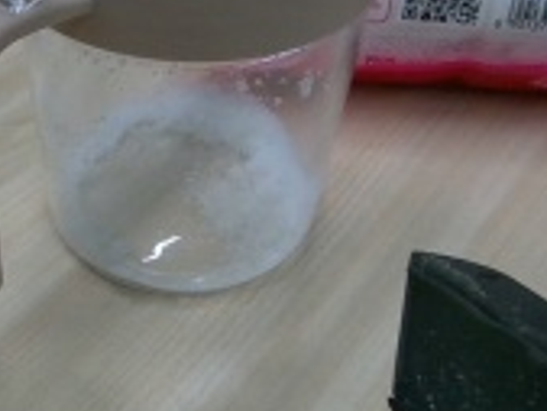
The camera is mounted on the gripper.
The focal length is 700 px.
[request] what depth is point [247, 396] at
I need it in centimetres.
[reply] Around 16.9 cm.
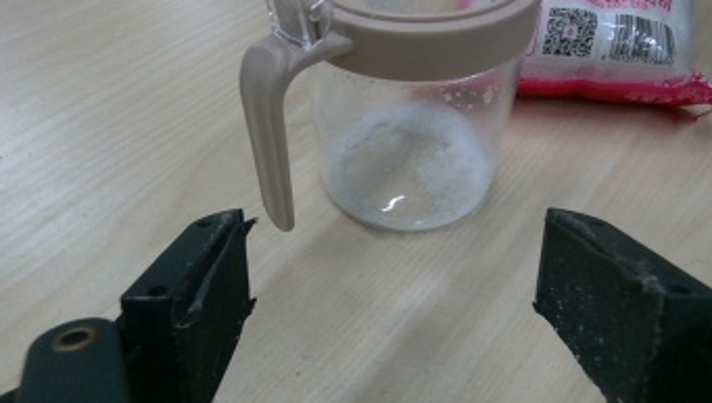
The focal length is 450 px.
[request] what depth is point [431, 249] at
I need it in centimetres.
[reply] Around 18.5 cm.
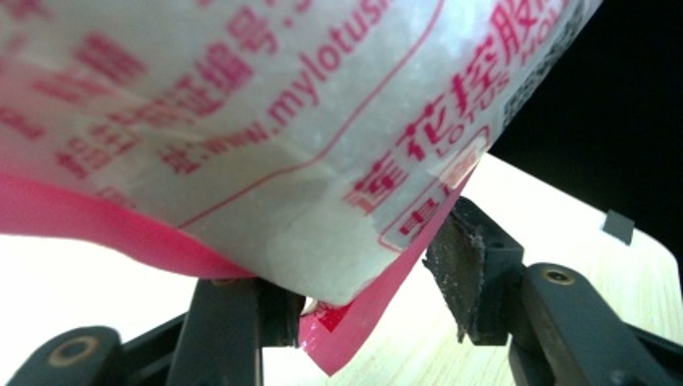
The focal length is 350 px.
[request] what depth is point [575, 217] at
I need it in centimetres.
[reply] Around 28.0 cm.
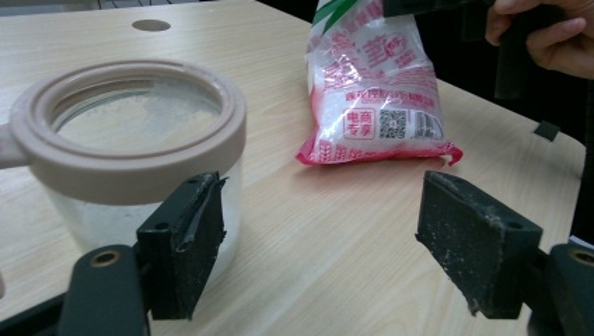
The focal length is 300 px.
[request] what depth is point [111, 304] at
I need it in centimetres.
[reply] Around 5.1 cm.
